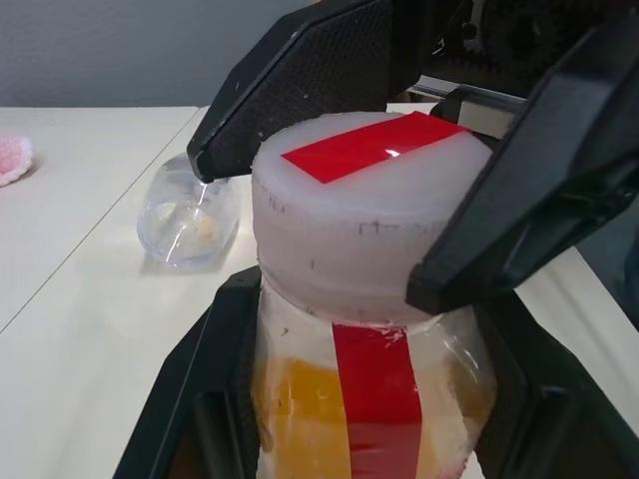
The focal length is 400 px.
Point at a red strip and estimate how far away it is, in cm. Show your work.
Pixel: (375, 390)
Endpoints: (343, 406), (418, 396)
Apparent size = sqrt((418 - 343)^2 + (406 - 396)^2) = 76 px
Physical size: about 1.2 cm
Depth = focal length * physical size / apparent size = 400 * 1.2 / 76 = 6.3 cm
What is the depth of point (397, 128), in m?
0.068
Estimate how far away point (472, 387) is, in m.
0.064
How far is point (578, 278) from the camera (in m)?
0.292
